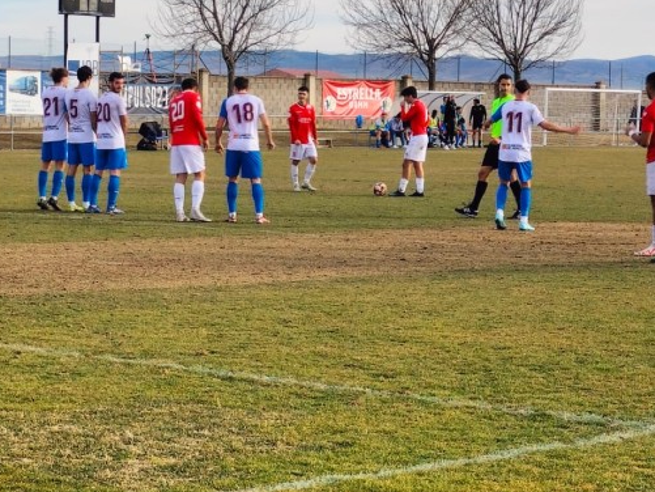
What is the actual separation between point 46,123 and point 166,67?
52757 millimetres

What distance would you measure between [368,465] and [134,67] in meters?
62.4

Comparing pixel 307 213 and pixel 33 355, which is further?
pixel 307 213

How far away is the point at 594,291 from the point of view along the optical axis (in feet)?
46.7

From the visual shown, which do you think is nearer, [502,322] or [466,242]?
[502,322]

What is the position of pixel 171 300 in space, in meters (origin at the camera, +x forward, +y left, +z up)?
(13.03, 1.24, -0.43)

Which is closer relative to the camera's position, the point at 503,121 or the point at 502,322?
the point at 502,322

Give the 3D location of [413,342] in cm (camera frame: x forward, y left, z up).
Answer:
(1096, -57, -64)

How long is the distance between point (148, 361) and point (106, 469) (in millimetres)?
2959

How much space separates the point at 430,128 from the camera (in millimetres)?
60135

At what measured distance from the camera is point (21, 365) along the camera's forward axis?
31.7ft

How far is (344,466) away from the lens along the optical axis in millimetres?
7088

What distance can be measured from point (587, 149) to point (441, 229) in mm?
42540

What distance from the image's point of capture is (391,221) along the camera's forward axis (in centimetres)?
2259

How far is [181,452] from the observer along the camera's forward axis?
732 cm

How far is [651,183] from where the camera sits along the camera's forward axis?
1705 cm

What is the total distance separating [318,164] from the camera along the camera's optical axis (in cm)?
4320

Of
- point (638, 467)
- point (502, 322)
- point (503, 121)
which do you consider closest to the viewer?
point (638, 467)

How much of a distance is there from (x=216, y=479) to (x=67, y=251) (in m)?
10.6

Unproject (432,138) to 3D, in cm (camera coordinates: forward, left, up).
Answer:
(6102, -386, 399)

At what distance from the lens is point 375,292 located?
13.9m

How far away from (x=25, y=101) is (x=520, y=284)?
49.4 meters

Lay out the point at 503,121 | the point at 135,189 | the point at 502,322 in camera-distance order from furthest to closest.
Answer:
1. the point at 135,189
2. the point at 503,121
3. the point at 502,322
